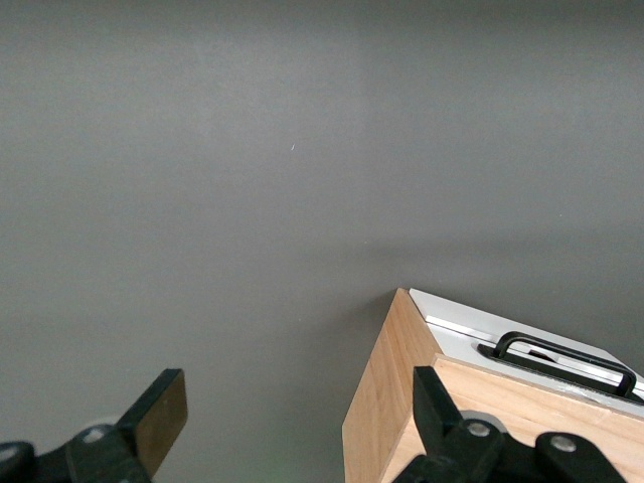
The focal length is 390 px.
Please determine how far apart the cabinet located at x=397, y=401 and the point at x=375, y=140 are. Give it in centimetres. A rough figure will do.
34 cm
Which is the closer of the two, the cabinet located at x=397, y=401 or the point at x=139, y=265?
the cabinet located at x=397, y=401
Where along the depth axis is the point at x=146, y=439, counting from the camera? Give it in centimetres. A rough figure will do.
12 cm
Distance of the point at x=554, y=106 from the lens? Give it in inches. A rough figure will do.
21 in
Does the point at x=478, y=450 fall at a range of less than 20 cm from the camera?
yes
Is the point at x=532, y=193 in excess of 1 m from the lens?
no
